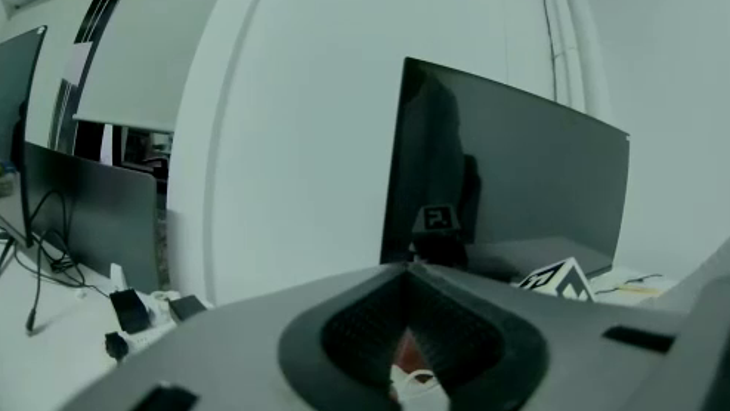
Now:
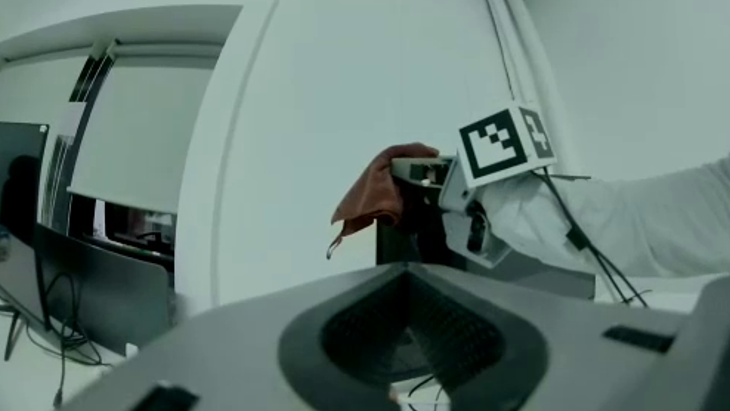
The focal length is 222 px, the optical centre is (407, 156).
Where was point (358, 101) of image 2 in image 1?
[383, 18]
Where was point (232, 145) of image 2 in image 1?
[242, 56]
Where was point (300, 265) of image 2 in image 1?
[305, 188]
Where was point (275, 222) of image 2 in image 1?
[281, 139]
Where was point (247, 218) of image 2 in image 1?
[251, 132]
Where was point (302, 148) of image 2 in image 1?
[317, 62]
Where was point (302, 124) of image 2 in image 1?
[319, 37]
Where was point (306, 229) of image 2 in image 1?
[315, 149]
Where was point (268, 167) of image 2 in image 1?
[278, 80]
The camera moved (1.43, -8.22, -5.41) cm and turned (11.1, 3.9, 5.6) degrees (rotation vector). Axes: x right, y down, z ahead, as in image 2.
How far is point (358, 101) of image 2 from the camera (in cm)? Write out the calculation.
In image 1: (383, 18)
Lens distortion: too large to triangulate
Depth by eye ≈ 64.2 cm
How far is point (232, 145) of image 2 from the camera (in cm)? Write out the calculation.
In image 1: (242, 56)
Lens distortion: too large to triangulate
Depth by eye ≈ 47.9 cm
